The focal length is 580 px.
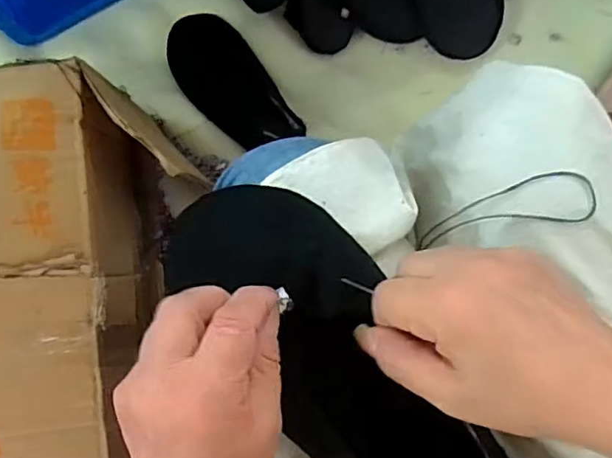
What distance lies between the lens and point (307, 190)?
1.180ft

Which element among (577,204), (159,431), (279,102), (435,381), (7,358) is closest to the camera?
(159,431)

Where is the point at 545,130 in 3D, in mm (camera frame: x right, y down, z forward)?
(146, -60, 375)

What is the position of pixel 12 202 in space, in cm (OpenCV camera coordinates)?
(-27.0, -2.5, 51.7)

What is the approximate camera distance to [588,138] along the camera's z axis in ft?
1.24

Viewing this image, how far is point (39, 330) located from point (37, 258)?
0.07m

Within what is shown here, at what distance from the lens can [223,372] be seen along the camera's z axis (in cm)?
24.9

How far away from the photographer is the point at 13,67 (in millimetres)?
525

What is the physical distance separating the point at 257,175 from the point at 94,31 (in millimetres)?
582

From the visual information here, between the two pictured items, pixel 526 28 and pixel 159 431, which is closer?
pixel 159 431

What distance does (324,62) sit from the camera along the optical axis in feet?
2.68

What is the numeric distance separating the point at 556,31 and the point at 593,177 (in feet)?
1.73

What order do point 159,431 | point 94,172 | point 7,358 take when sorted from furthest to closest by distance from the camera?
point 94,172 > point 7,358 > point 159,431

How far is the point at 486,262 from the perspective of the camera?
272 millimetres

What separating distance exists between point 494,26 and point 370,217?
1.720 ft

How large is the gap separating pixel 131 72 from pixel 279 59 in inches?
8.05

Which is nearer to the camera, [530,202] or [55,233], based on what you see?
[530,202]

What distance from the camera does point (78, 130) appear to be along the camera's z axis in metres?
0.54

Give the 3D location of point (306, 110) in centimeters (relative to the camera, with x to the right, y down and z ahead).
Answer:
(-0.1, -15.9, 80.7)

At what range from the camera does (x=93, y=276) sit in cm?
53.0

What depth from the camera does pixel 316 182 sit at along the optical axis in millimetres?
363

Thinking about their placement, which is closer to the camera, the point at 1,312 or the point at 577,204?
the point at 577,204

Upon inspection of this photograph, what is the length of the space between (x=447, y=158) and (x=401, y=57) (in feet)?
1.48
